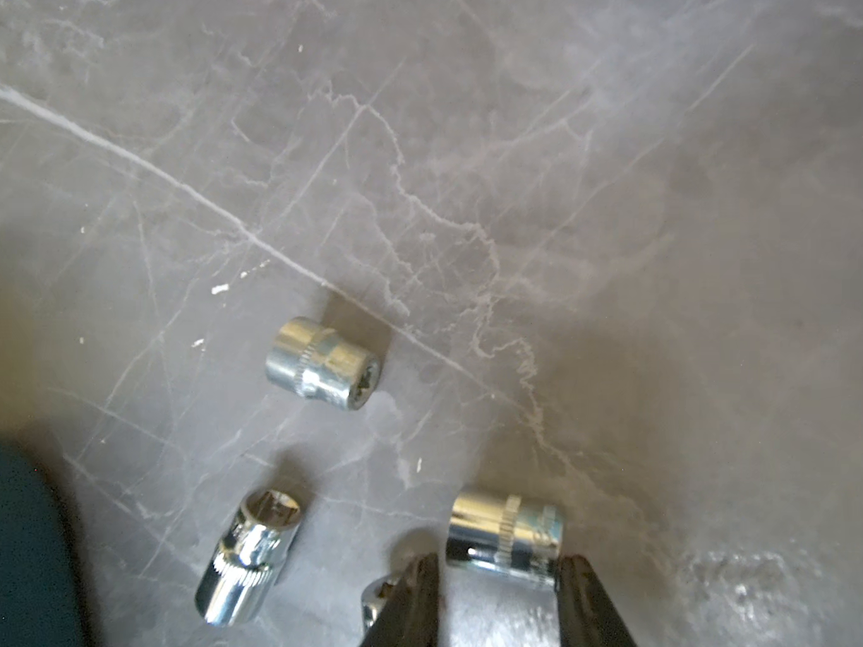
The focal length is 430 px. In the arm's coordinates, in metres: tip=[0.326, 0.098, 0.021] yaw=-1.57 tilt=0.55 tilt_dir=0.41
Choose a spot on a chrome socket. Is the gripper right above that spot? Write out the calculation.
Chrome socket: pixel (319, 367)
Spot straight below the gripper: (500, 548)
Offset right in the image ≈ -0.041 m
Offset up in the image ≈ 0.044 m
Image right, in the arm's axes = (cos(yaw), sin(yaw)) = (cos(-1.57), sin(-1.57)) = (0.001, -1.000)
Image up, in the arm's axes = (-sin(yaw), cos(yaw)) = (1.000, 0.001)
Move = offset right × image right + offset up × image up = -0.041 × (0.001, -1.000) + 0.044 × (1.000, 0.001) = (0.044, 0.041) m
New position = tip + move = (0.326, 0.098) + (0.044, 0.041) = (0.370, 0.139) m
Distance to move = √(0.044² + 0.041²) = 0.060 m
Lined up (within 0.02 m)? 0.060 ≥ 0.02, so no
